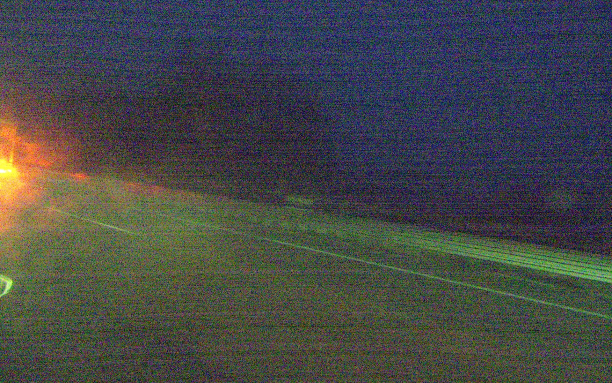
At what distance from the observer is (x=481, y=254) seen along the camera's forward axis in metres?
10.6

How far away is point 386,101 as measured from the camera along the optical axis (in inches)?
57.6

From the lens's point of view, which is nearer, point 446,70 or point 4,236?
point 446,70

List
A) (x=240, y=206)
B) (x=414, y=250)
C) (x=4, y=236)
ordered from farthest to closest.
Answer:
(x=240, y=206) → (x=414, y=250) → (x=4, y=236)

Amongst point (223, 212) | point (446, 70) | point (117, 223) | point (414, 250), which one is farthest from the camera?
point (223, 212)

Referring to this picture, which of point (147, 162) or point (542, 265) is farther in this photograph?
point (147, 162)

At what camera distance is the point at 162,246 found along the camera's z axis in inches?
287

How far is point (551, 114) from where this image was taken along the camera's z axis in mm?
1284

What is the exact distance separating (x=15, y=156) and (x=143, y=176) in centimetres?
1089

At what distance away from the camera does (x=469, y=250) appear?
10.8m

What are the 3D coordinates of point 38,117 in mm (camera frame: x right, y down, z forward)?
(-18192, -5360, 21296)

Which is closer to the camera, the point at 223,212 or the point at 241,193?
the point at 223,212

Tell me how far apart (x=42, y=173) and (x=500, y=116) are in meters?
27.7

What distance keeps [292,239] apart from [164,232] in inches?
162

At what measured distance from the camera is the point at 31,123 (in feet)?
69.0

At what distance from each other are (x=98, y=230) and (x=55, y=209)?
4.37 metres

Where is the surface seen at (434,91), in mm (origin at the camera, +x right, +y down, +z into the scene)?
(469, -385, 1165)

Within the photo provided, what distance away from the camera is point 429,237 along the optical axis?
11.5 m

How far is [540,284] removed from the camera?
31.9ft

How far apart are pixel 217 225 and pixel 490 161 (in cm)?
1208

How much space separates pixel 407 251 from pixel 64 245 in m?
10.5

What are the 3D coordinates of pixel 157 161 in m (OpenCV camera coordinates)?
(-17.14, -4.30, 35.98)

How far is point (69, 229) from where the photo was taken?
8.05 m
